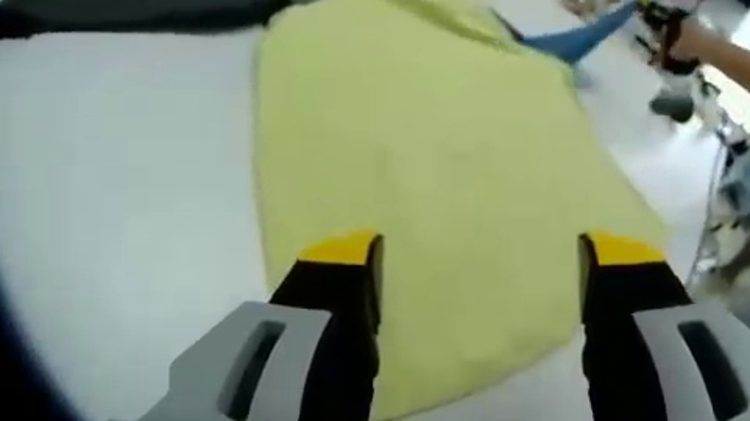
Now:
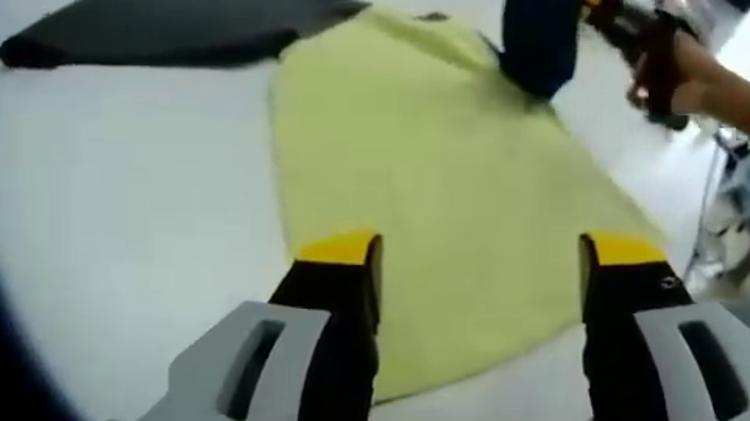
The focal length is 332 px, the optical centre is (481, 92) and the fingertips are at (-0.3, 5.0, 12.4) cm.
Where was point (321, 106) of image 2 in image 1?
[313, 77]
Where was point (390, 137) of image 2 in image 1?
[388, 114]
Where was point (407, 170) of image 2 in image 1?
[406, 153]
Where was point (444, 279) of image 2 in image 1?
[446, 280]
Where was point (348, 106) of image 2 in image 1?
[342, 78]
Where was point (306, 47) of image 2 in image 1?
[299, 13]
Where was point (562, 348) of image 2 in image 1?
[564, 362]
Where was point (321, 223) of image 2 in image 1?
[307, 211]
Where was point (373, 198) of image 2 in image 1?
[367, 184]
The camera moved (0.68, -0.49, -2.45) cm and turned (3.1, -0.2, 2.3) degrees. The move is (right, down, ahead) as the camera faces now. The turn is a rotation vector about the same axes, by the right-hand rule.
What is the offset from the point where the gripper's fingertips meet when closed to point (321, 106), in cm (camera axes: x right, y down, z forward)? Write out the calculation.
In image 1: (313, 77)
Lens distortion: too large to triangulate
Depth ≈ 22.7 cm
Right of the camera ≈ -11.9 cm
Down from the camera ≈ 1.1 cm
From the fingertips = (right, down, depth) − fingertips = (-11.9, 1.1, 22.7) − (-0.3, 5.0, 12.4) = (-11.6, -3.9, 10.3) cm
Between the fingers? no
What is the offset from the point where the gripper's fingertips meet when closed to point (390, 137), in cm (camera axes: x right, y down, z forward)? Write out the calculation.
In image 1: (388, 114)
Lens distortion: small
Corrected for the turn = (388, 114) rotated by (-3.1, 0.2, -2.3) degrees = (390, 136)
Shift in y = 136 − 137 = -1 px, too small to triangulate
Depth ≈ 24.7 cm
Right of the camera ≈ -7.0 cm
Down from the camera ≈ 3.5 cm
From the fingertips = (right, down, depth) − fingertips = (-7.0, 3.5, 24.7) − (-0.3, 5.0, 12.4) = (-6.7, -1.5, 12.3) cm
Between the fingers? no
